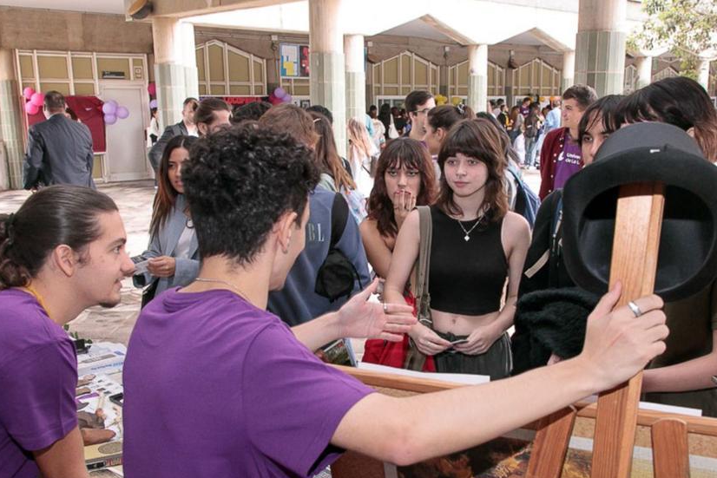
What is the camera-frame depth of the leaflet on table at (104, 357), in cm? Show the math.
Edges: (77, 359), (124, 359)
Physical size across the view ≈ 19.3 cm
Size in pixels = 124 - 77 = 47 px
Focal length ≈ 750 px
Distance from the camera = focal length · physical size / size in pixels = 750 · 19.3 / 47 = 308.0 cm
